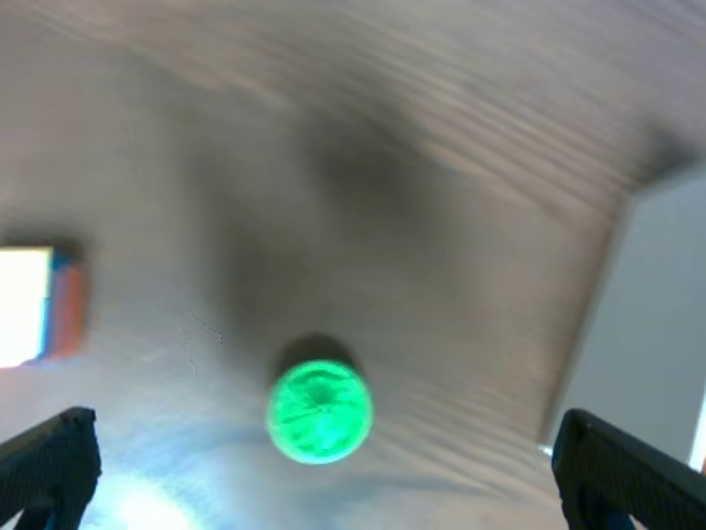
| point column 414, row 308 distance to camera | 0.30 meters |
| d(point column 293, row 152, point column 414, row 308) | 0.12 meters |
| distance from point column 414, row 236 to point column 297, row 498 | 0.17 meters |
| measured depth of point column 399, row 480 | 0.27 meters |
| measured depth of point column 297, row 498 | 0.26 meters |
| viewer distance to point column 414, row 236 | 0.31 meters |
